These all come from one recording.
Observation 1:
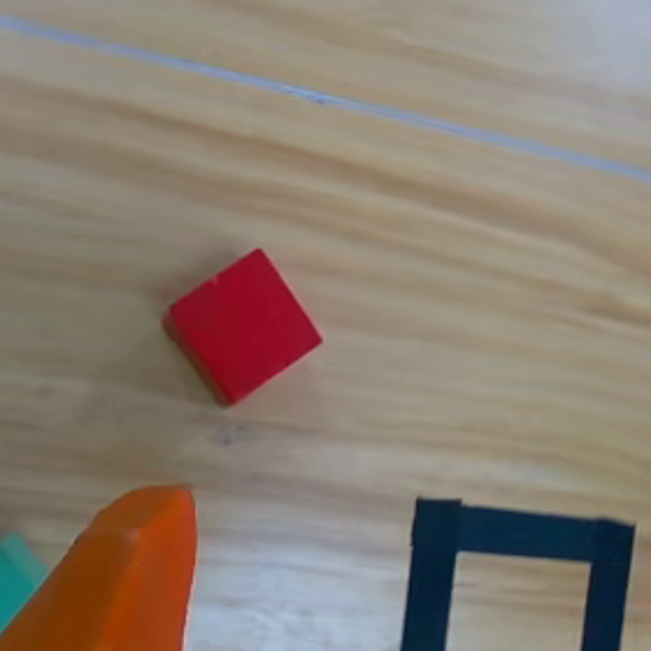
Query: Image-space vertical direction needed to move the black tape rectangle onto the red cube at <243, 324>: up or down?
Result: up
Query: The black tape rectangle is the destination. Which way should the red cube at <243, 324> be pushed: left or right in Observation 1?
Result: right
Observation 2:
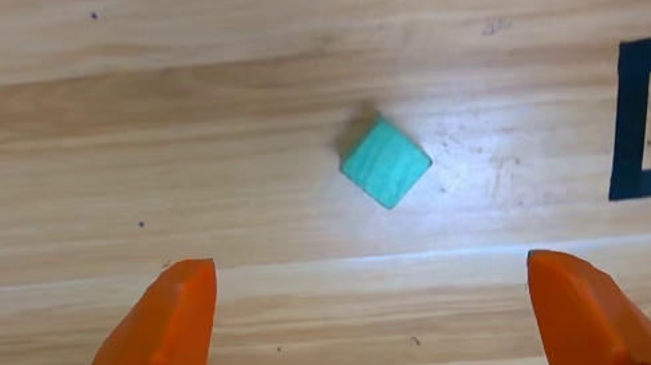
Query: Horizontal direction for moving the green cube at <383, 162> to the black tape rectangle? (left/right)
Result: right
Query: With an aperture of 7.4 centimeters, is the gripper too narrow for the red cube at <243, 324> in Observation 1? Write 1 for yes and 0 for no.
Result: 0
